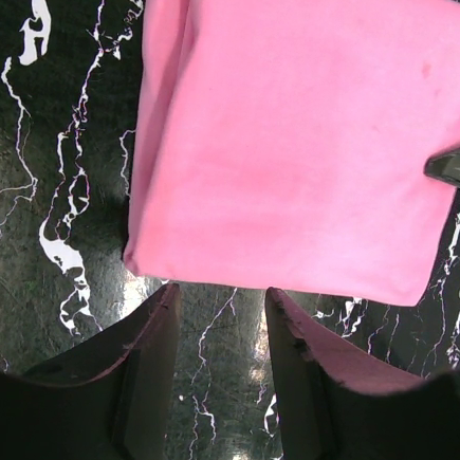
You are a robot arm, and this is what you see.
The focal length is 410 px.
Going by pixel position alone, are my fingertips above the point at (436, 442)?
yes

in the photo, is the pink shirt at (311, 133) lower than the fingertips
no

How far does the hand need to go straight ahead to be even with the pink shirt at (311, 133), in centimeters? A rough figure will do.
14 centimeters

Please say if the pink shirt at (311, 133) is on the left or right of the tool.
right

